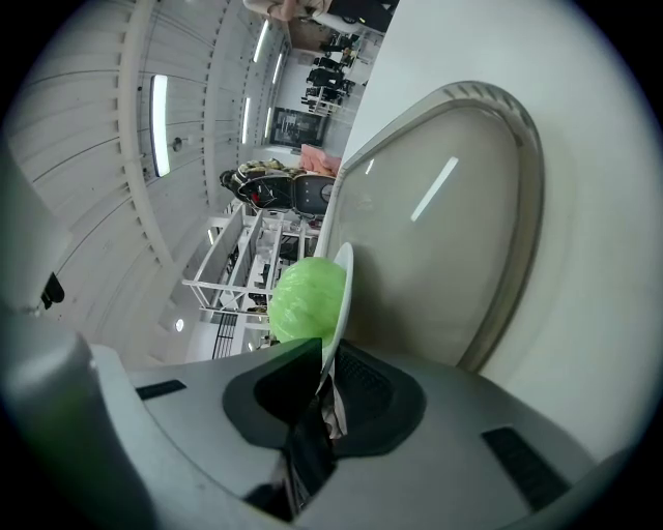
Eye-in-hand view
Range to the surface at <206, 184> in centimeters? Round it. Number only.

281

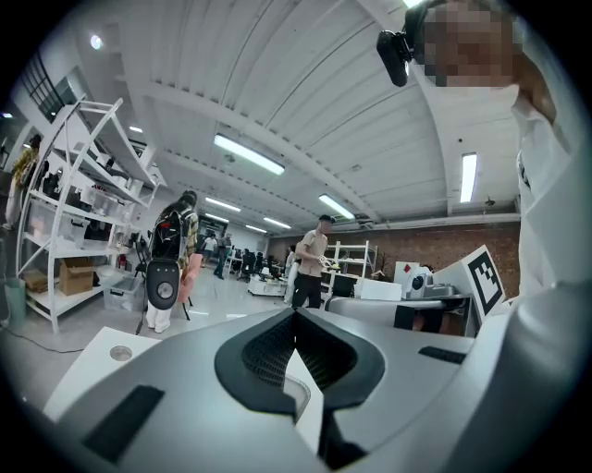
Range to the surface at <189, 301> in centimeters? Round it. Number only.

196

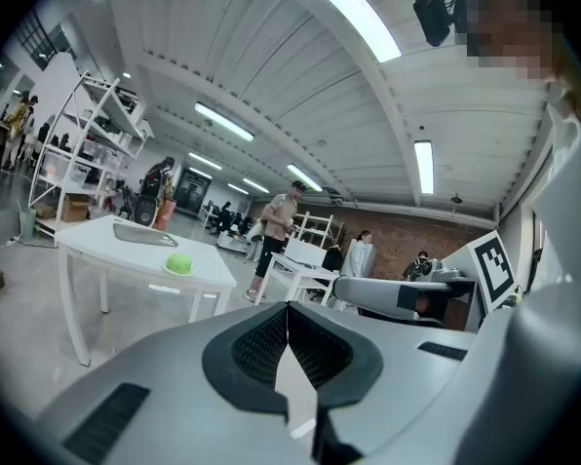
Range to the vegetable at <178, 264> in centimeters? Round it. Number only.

50

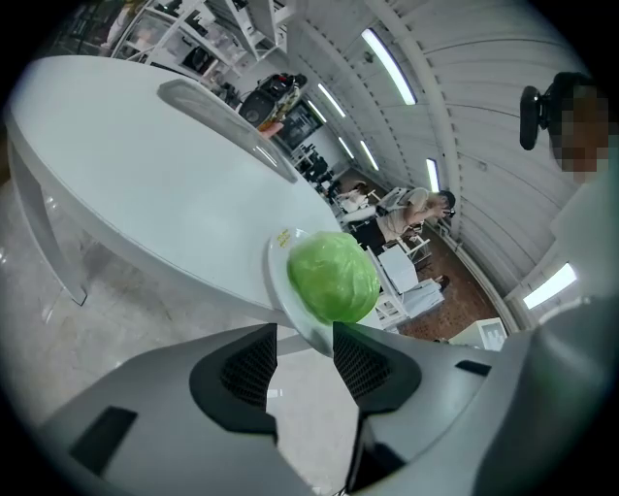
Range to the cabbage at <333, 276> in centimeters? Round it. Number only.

11

